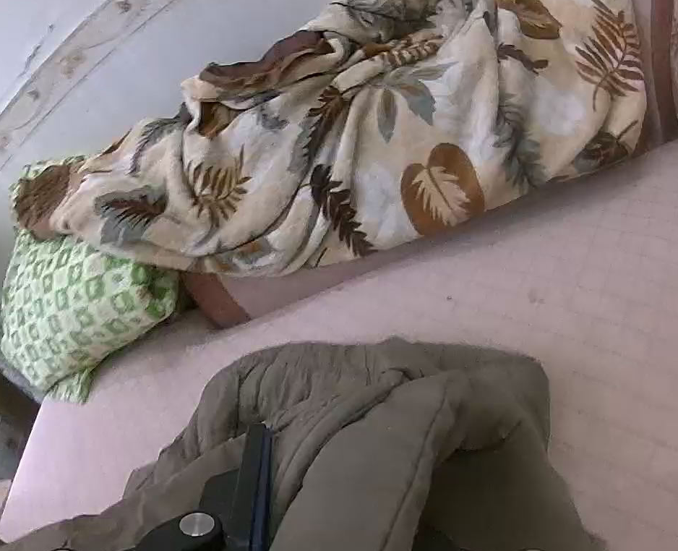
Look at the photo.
### Depth difference? point 617,480 vs. point 342,441.
Approx. 19.1 centimetres.

### Depth difference? point 221,379 vs. point 288,475.
Approx. 35.7 centimetres.

### Depth difference? point 594,386 vs. point 431,410.
Approx. 25.8 centimetres.

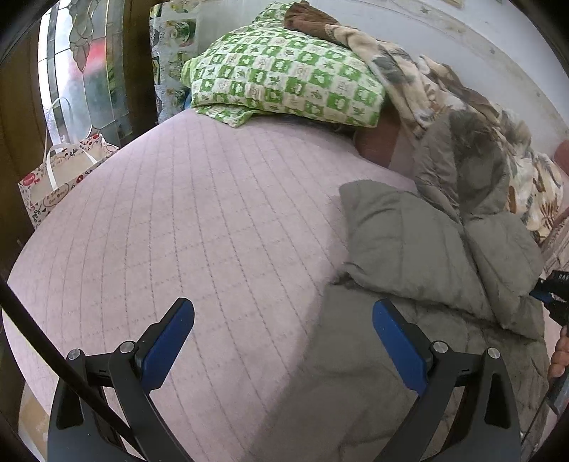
### Depth difference? point 285,98 vs. point 194,351.
Approx. 24.9 centimetres.

### Depth difference? point 249,124 vs. point 375,75.
Approx. 13.0 centimetres.

### Depth difference? point 164,233 vs. point 348,389.
Approx. 11.4 centimetres.

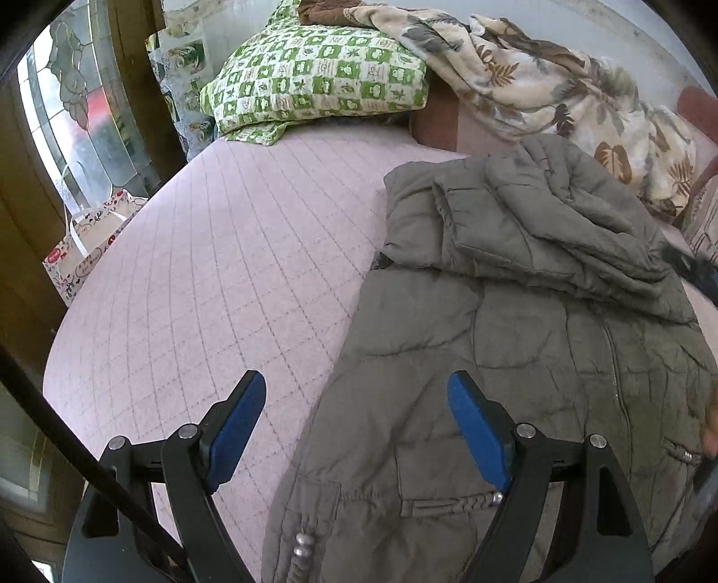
### Depth difference? point 182,153 vs. point 312,450.
Approx. 61.3 centimetres.

### Depth difference? point 340,75 vs. point 499,380.
Approx. 20.6 centimetres.

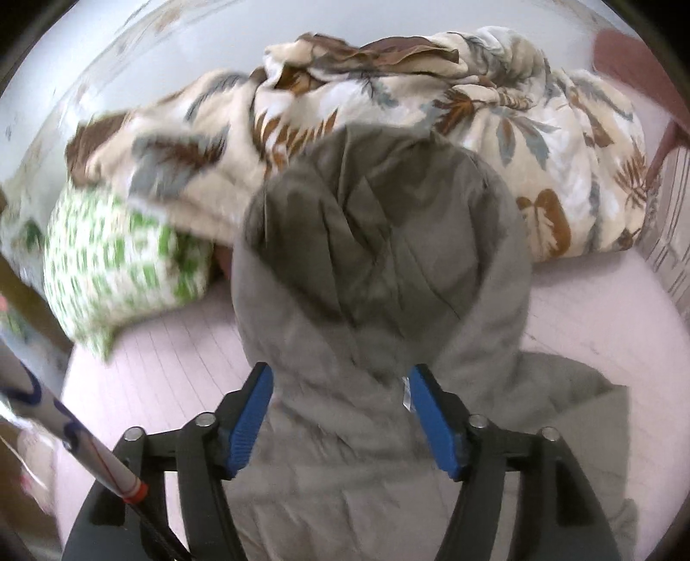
### Depth difference? point 366,283 vs. point 336,510.
Approx. 8.8 centimetres.

### Depth difference? point 147,243 vs. point 243,423.
Approx. 16.5 centimetres.

